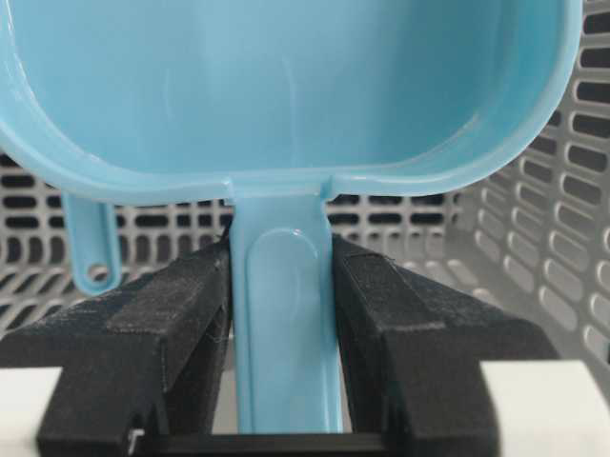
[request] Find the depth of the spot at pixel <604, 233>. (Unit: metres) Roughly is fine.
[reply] 0.26m
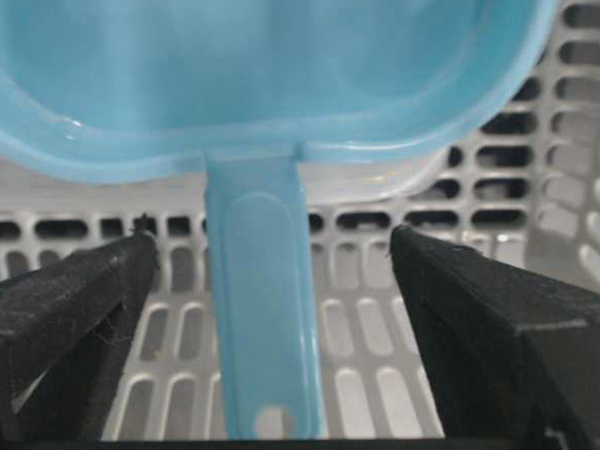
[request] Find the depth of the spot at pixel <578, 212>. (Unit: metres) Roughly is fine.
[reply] 0.25m
